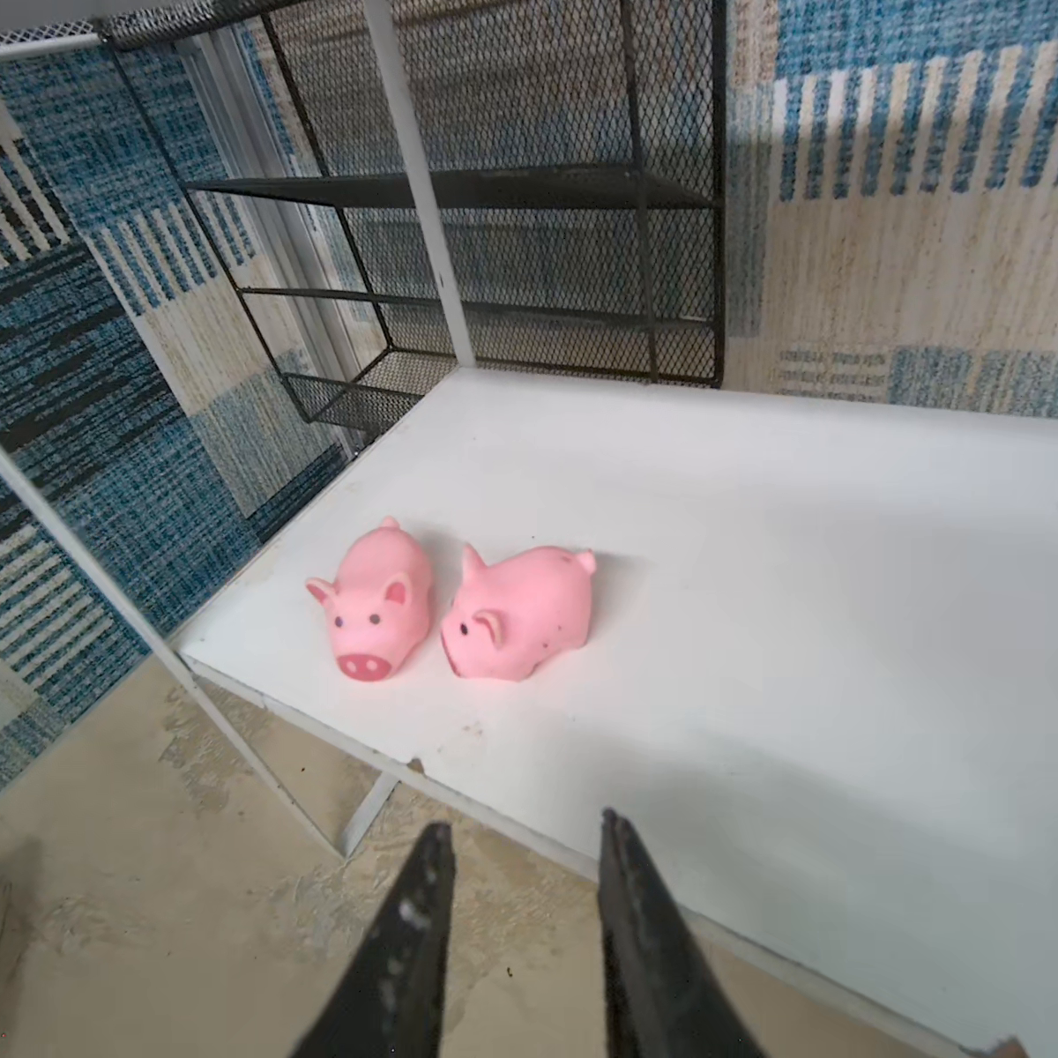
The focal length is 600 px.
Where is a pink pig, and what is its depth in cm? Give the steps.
Position in the image: (375, 604)
Endpoints: (331, 642), (429, 562)
Apparent span = √((429 − 331)² + (642 − 562)²) = 127 px
Actual span ≈ 3.7 cm
Distance = focal length × actual span / apparent span = 600 × 3.7 / 127 = 17.5 cm
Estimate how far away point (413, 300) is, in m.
0.464
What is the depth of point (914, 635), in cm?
16.0
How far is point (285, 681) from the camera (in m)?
0.192
